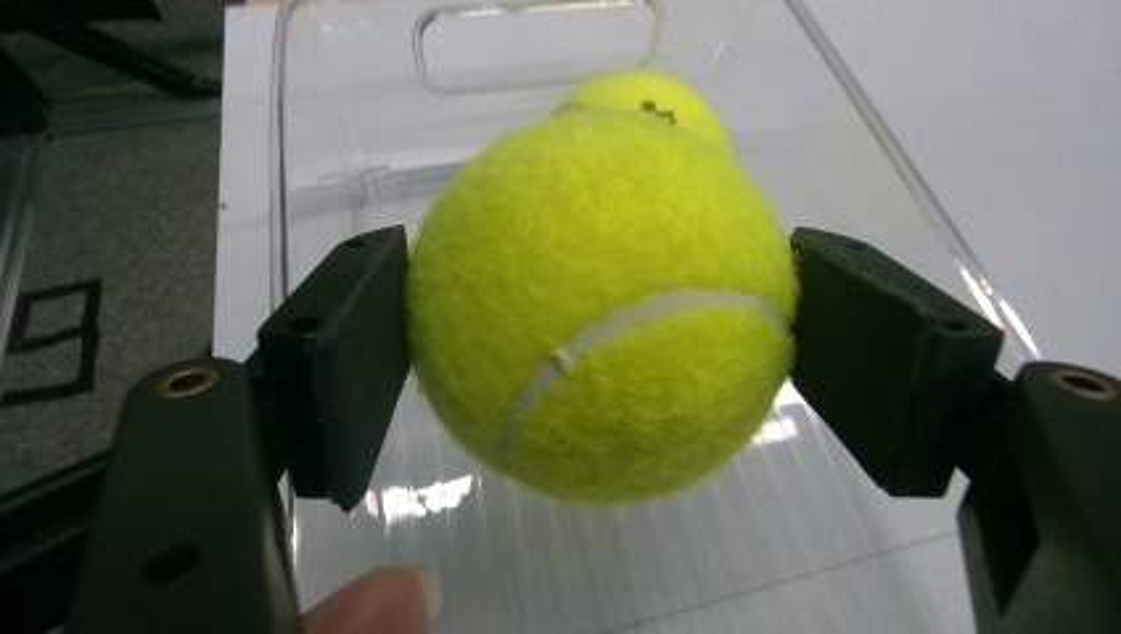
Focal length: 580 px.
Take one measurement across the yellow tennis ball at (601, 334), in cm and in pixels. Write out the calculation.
True size ~ 5.4 cm
Edge pixels: (601, 112), (601, 500)
Size in the image = 500 - 112 = 388 px
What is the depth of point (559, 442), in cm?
7.2
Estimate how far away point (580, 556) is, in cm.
16.1
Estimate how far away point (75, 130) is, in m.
1.084
